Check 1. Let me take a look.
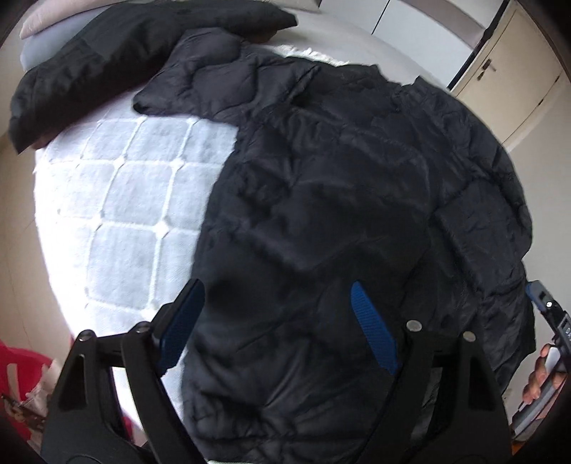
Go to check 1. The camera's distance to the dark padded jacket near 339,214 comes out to seventeen centimetres.
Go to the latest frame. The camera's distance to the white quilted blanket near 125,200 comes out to seventeen centimetres.
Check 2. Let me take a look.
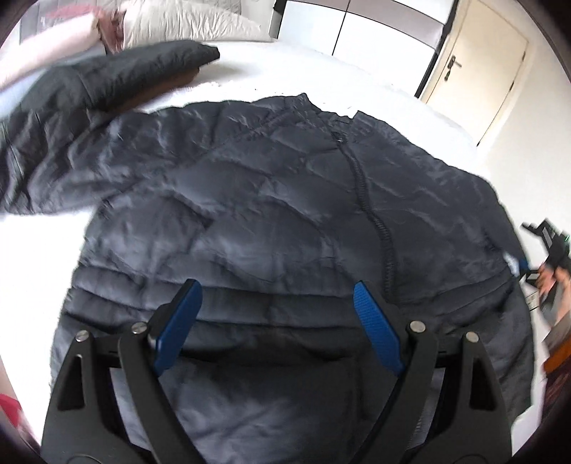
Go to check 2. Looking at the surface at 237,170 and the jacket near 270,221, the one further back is the surface at 237,170.
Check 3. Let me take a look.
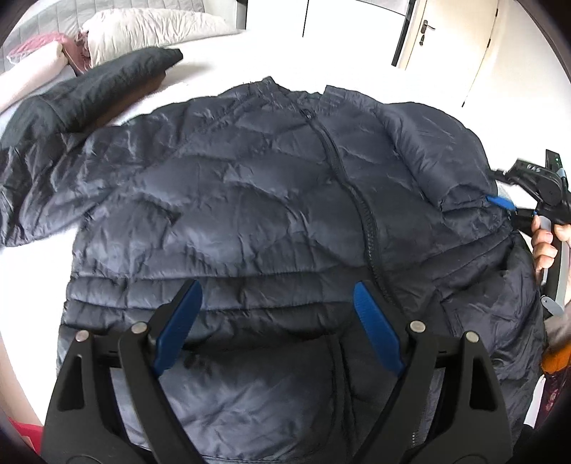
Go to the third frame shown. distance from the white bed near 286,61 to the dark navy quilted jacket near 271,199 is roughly seventy-four centimetres
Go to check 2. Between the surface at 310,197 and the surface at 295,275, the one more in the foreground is the surface at 295,275.
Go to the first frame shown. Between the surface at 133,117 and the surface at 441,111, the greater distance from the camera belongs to the surface at 441,111.
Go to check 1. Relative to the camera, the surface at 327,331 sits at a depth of thirteen centimetres.
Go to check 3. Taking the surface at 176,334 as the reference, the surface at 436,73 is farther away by one hundred thirty-nine centimetres.
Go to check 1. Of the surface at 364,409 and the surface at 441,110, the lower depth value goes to the surface at 364,409.
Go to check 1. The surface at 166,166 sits nineteen centimetres from the camera.
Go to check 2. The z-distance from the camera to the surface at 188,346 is twelve centimetres.
